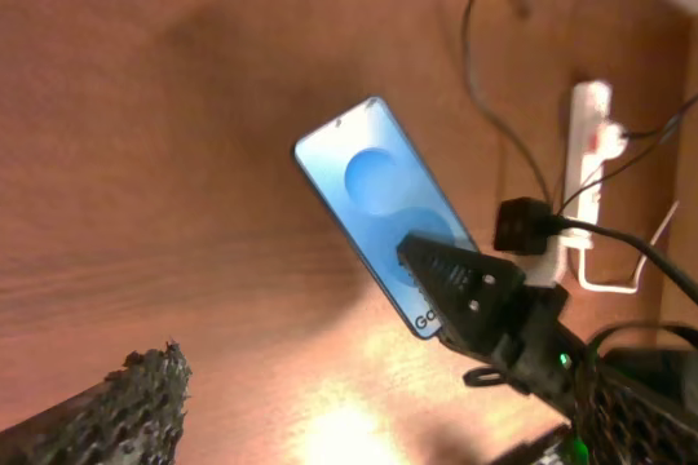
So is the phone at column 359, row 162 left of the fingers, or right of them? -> Left
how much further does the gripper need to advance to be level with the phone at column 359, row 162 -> Roughly 7.8 in
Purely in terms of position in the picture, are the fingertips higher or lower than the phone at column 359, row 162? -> Lower
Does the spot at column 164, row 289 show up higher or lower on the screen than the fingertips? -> Higher
